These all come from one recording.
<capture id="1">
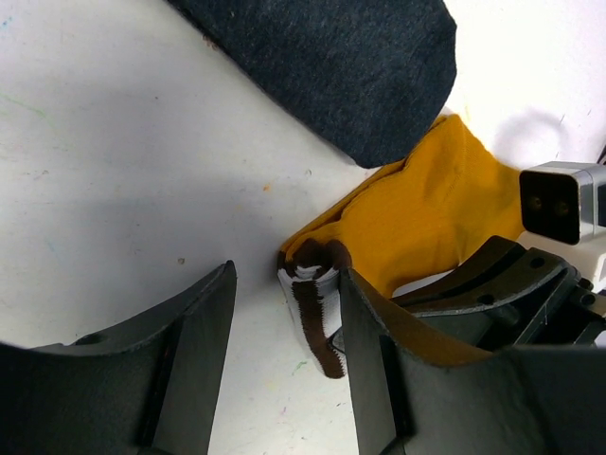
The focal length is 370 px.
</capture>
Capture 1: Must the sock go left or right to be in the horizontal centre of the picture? left
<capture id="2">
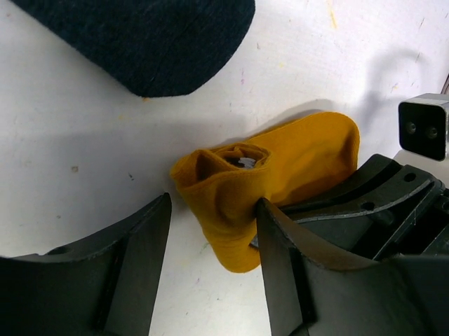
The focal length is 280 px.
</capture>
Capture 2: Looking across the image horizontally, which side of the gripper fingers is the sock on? right
